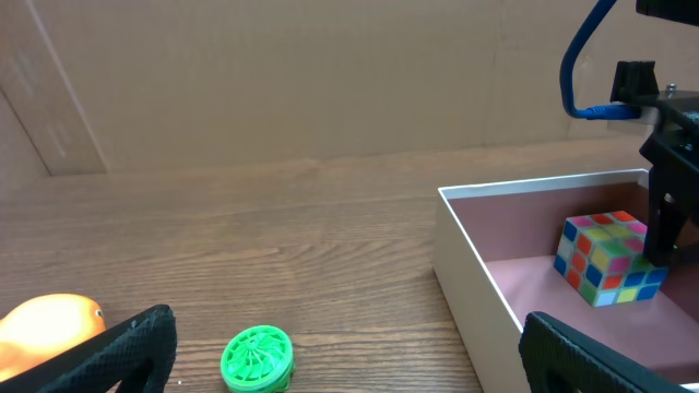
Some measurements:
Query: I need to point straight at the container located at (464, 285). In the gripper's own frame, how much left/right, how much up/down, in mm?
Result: 83 mm right / 99 mm down
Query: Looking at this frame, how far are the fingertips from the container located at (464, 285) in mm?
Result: roughly 185 mm
